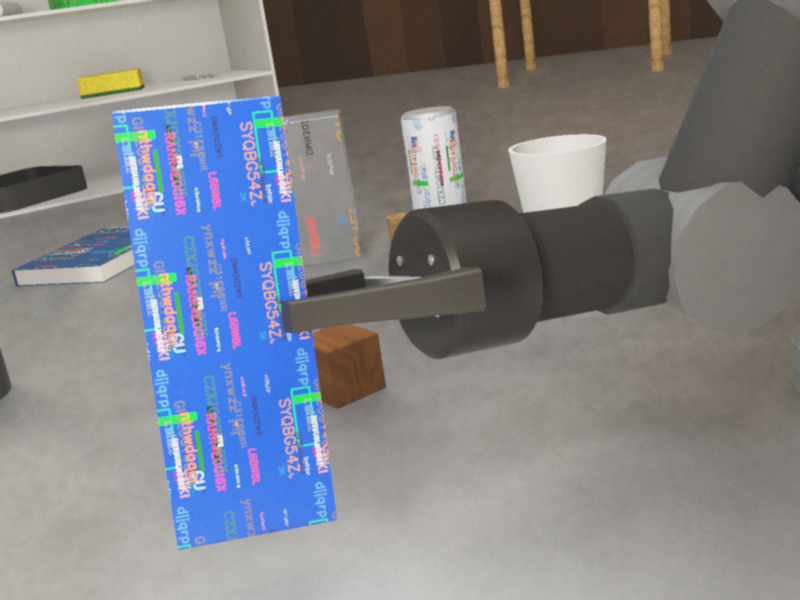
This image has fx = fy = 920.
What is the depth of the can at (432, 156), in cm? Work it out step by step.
Physical size: about 6.3 cm
Edge pixels: (407, 160), (460, 153)
Size in pixels = sqrt((460 - 407)^2 + (160 - 153)^2) = 53 px
Depth = focal length * physical size / size in pixels = 920 * 6.3 / 53 = 109.4 cm
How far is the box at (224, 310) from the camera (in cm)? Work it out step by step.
Physical size: about 18.1 cm
Edge pixels: (195, 104), (257, 534)
Size in pixels = sqrt((257 - 195)^2 + (534 - 104)^2) = 434 px
Depth = focal length * physical size / size in pixels = 920 * 18.1 / 434 = 38.4 cm
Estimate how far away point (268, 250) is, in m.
0.383
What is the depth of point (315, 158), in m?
0.938
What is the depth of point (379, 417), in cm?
59.8
